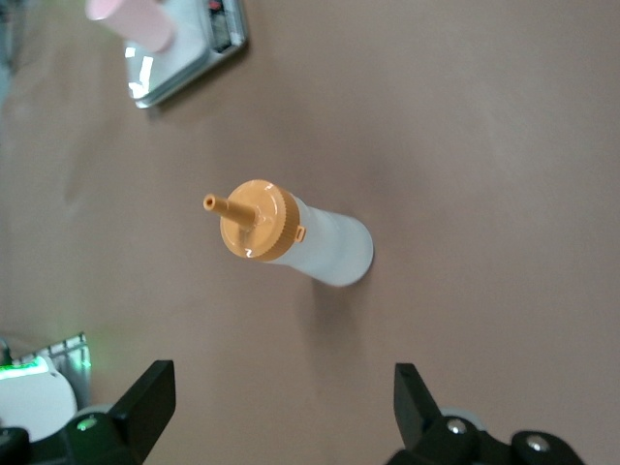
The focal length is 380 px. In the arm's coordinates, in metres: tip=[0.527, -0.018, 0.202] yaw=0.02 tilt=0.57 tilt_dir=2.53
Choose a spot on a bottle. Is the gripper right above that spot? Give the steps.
Bottle: pixel (267, 225)
Spot straight below the gripper: (400, 339)
Offset right in the picture ≈ -0.039 m
Offset up in the picture ≈ 0.079 m
Picture right, in the arm's axes = (cos(yaw), sin(yaw)) = (cos(0.02), sin(0.02)) = (1.000, 0.020)
Picture up, in the arm's axes = (-sin(yaw), cos(yaw)) = (-0.020, 1.000)
Move = offset right * picture right + offset up * picture up = -0.039 * (1.000, 0.020) + 0.079 * (-0.020, 1.000) = (-0.041, 0.078) m
Goal = tip + move = (0.527, -0.018) + (-0.041, 0.078) = (0.486, 0.060) m
Distance to move = sqrt((-0.041)^2 + 0.078^2) = 0.088 m
Lined up (within 0.02 m)? 0.088 >= 0.02, so no
